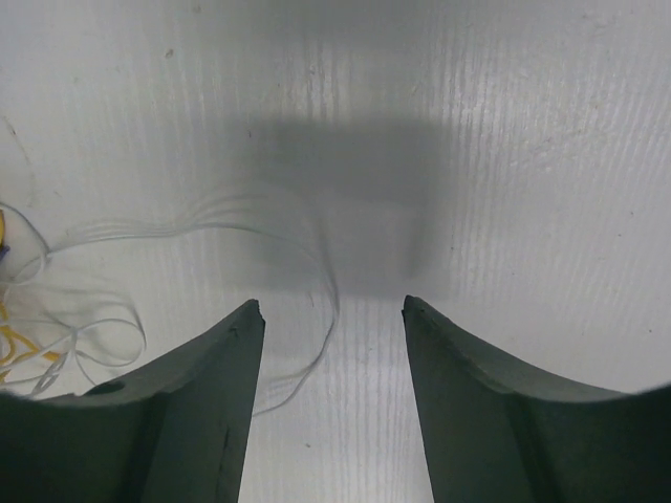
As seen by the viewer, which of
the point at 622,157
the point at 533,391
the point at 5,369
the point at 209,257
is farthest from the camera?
the point at 5,369

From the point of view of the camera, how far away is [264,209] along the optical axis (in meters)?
0.154

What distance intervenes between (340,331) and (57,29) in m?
0.149

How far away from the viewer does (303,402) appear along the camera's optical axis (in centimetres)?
19.2

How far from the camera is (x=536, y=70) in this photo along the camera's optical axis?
0.127 m

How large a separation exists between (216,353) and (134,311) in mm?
106

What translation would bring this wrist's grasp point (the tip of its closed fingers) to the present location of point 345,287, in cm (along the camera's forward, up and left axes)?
(1.5, 0.5, -0.5)

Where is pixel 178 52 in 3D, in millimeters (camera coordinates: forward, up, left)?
(135, 68, 53)

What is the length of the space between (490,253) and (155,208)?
129 mm

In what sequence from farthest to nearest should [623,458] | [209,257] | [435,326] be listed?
1. [209,257]
2. [435,326]
3. [623,458]

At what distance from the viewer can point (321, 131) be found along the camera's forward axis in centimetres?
14.1

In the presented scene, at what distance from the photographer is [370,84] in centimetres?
13.3

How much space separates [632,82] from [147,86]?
15.8cm

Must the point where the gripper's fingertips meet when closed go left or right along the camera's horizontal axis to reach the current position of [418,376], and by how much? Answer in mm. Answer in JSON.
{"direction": "right", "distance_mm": 27}

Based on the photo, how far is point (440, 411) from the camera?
100 millimetres

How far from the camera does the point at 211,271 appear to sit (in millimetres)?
168

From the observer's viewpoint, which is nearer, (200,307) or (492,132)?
(492,132)

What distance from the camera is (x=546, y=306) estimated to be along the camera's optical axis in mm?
159

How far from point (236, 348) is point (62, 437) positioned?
63 millimetres

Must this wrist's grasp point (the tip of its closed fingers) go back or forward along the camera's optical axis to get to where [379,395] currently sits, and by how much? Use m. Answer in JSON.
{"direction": "forward", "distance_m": 0.036}

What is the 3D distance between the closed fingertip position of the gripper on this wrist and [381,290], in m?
0.024

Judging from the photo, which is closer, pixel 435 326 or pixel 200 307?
pixel 435 326

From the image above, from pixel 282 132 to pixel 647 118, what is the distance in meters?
0.119

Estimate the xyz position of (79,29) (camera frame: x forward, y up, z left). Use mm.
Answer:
(135, 76, 86)

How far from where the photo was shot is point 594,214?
0.143 m

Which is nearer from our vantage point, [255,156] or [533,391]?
[533,391]

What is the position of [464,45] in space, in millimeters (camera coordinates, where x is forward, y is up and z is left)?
(126, 66, -40)
